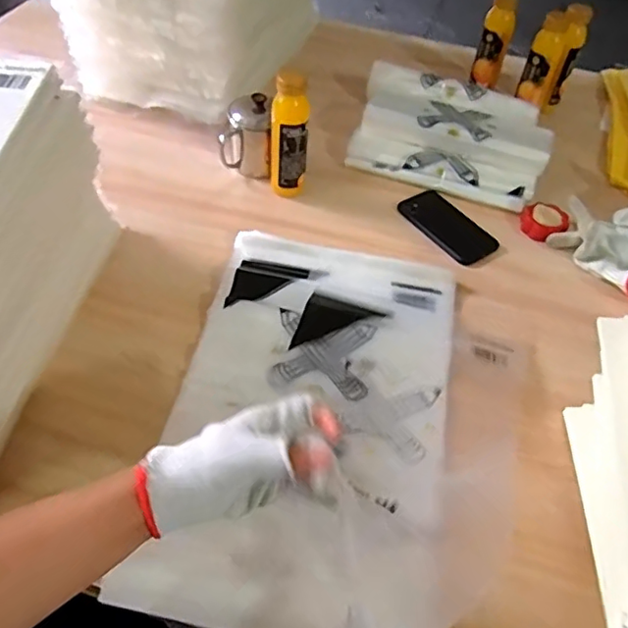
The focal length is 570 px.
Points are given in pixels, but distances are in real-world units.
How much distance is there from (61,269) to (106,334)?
0.088 m

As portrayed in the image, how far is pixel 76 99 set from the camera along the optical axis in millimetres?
617

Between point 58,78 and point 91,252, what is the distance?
21.0cm

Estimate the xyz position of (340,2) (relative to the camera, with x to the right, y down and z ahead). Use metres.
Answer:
(0.120, -1.384, 2.585)

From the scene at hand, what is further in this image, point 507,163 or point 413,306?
point 507,163

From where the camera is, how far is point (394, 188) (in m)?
0.867

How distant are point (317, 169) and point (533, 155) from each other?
316 mm

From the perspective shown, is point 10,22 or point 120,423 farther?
point 10,22

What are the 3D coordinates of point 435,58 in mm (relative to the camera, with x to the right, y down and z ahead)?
(231, -487, 1105)

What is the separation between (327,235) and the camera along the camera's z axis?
810 millimetres

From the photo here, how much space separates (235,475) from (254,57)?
81.2 cm

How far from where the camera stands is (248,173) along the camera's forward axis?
0.887 metres

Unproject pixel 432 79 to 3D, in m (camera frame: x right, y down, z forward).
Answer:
(0.199, -0.394, 0.976)

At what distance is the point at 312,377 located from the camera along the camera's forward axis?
25.12 inches

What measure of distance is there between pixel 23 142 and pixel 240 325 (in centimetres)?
28.5

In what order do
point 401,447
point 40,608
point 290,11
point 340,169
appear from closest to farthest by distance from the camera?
point 40,608, point 401,447, point 340,169, point 290,11

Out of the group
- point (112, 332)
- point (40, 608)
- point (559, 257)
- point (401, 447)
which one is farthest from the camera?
point (559, 257)

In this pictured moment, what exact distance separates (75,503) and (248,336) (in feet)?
1.073

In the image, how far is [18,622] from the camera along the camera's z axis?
13.33 inches

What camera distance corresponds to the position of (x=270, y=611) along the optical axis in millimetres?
479

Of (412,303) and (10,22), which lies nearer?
(412,303)

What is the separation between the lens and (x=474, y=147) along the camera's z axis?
0.855 meters

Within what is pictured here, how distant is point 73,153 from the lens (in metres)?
0.623
